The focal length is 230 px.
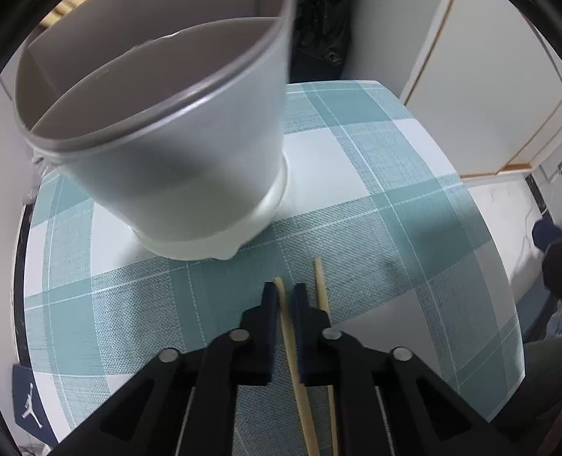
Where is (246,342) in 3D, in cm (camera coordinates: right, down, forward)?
(-1.2, 4.0, 7.2)

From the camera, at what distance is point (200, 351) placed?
7.2 centimetres

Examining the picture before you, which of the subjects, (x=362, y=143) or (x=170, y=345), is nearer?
(x=170, y=345)

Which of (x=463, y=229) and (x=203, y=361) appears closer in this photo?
(x=203, y=361)

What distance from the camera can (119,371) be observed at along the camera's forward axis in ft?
0.343

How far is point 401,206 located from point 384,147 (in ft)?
0.204

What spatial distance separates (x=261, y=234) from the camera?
149mm

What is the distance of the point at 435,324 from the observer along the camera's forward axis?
125 mm

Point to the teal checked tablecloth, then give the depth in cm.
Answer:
(413,213), 16.0 cm

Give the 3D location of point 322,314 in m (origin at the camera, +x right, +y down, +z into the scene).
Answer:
(0.018, 0.038, 0.094)

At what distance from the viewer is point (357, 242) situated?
0.487 feet

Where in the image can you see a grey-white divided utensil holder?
[173, 150]

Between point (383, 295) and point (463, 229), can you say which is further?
point (463, 229)

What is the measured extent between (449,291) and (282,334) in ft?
0.424

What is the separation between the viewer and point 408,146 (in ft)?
0.625

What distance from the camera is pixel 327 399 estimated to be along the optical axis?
105 millimetres

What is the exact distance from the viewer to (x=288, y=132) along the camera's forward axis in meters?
0.190

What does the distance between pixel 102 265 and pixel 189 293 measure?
8.2 centimetres

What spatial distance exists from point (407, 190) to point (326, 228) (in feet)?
0.273
